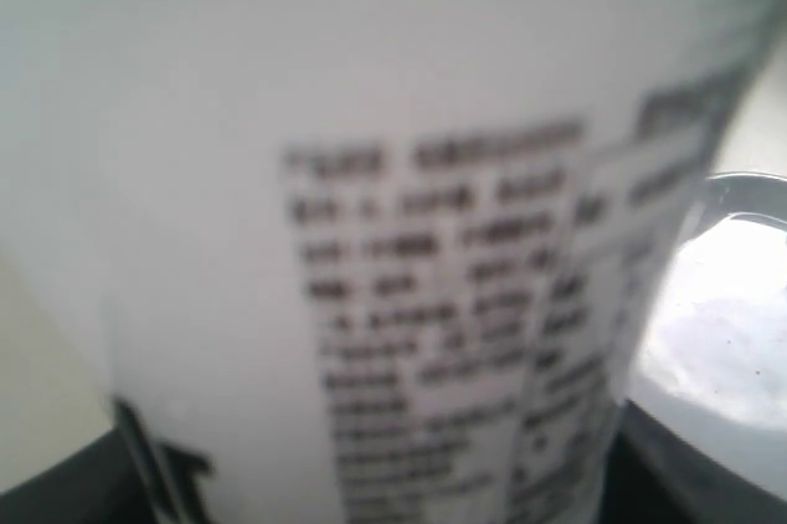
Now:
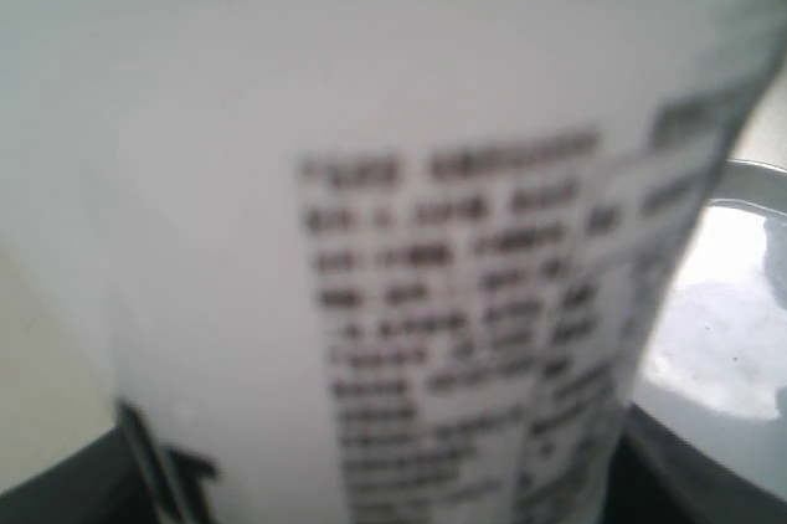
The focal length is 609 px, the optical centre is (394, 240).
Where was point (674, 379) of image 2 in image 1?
[696, 392]
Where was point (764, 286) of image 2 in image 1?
[786, 300]
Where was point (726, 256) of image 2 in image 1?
[748, 270]
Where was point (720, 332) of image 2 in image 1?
[742, 346]
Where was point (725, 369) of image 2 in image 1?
[747, 383]
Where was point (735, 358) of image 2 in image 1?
[757, 372]
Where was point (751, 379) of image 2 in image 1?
[774, 393]
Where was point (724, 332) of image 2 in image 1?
[746, 346]
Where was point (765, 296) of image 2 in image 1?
out of view
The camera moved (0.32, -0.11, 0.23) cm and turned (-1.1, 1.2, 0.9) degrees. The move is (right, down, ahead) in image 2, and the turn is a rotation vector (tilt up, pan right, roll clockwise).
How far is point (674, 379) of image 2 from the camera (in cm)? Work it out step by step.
Match in image 1: (696, 392)
Lens distortion: small
With the camera's turn undone = (696, 392) rotated by (1.1, -1.2, -0.9) degrees = (681, 374)
Shift in x = 681 - 674 = 7 px, too small to triangulate
Depth ≈ 18.2 cm
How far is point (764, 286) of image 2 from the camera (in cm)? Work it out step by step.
Match in image 1: (786, 300)
Lens distortion: small
With the camera's turn undone = (786, 300) rotated by (1.1, -1.2, -0.9) degrees = (768, 282)
Shift in x = 768 - 764 = 4 px, too small to triangulate
Depth ≈ 21.2 cm
